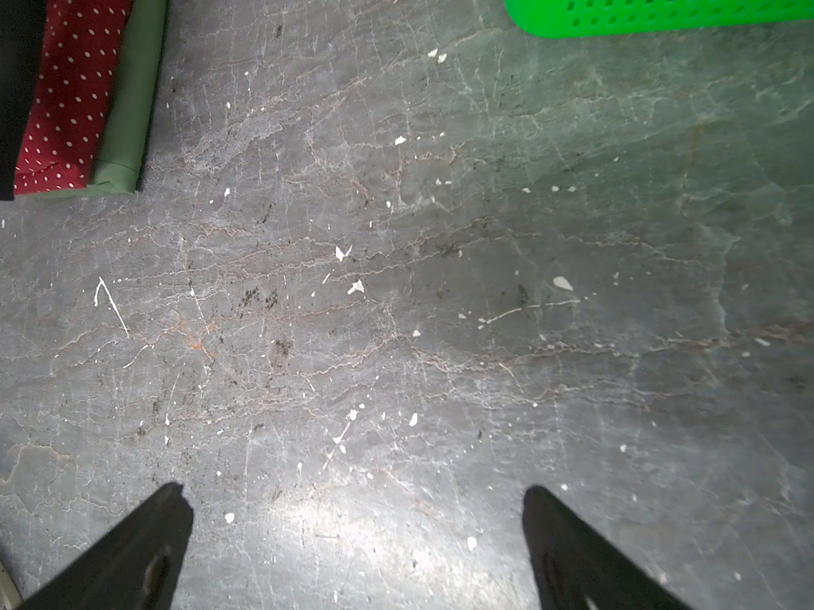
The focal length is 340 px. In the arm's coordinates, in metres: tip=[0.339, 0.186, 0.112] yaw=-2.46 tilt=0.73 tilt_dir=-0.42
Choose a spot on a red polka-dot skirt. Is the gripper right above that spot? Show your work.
Red polka-dot skirt: at (82, 34)
Spot straight below the gripper: (429, 436)
Gap right in the picture ≈ -0.239 m
Gap up in the picture ≈ 0.264 m
Picture right, in the arm's axes = (cos(yaw), sin(yaw)) = (cos(-2.46), sin(-2.46)) = (-0.777, -0.630)
Picture up, in the arm's axes = (-sin(yaw), cos(yaw)) = (0.630, -0.777)
Move = gap right · picture right + gap up · picture up = -0.239 · (-0.777, -0.630) + 0.264 · (0.630, -0.777) = (0.352, -0.055) m
Target = tip + move = (0.339, 0.186) + (0.352, -0.055) = (0.691, 0.131) m
Length of the move = √(0.352² + (-0.055)²) = 0.356 m
Lined up (within 0.02 m)? 0.356 ≥ 0.02, so no
